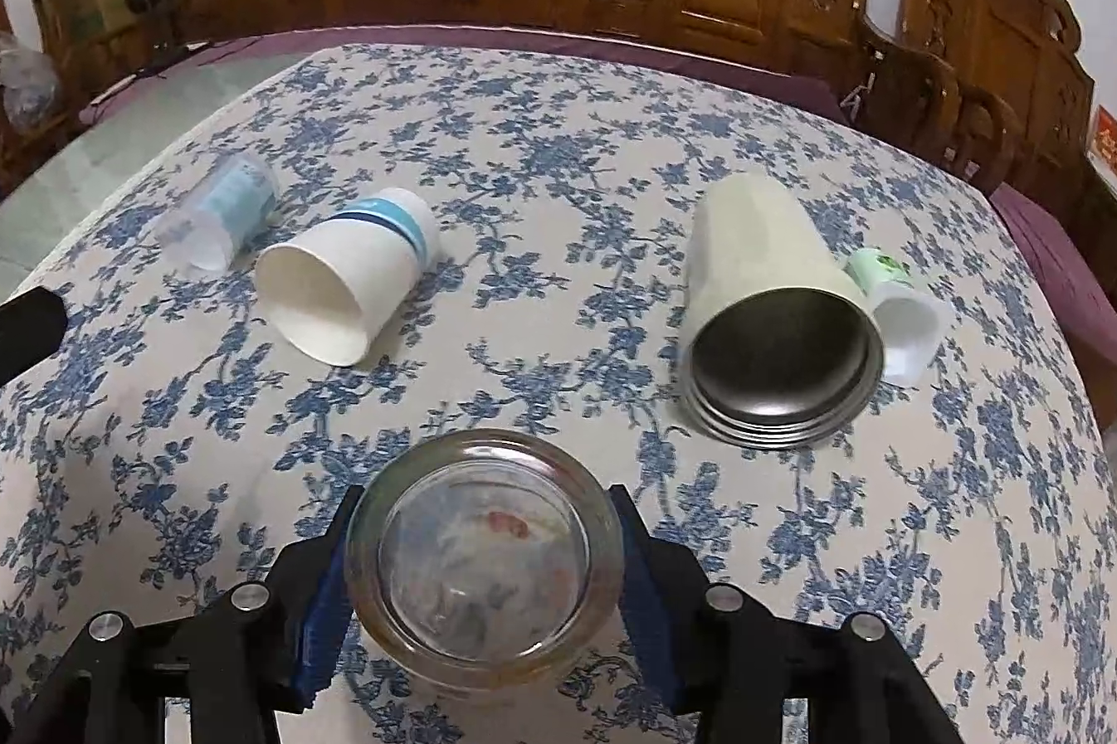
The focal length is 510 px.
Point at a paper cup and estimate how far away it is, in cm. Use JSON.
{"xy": [329, 286], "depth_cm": 22.0}
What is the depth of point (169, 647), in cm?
6.3
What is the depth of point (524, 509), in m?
0.094
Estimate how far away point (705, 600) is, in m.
0.073
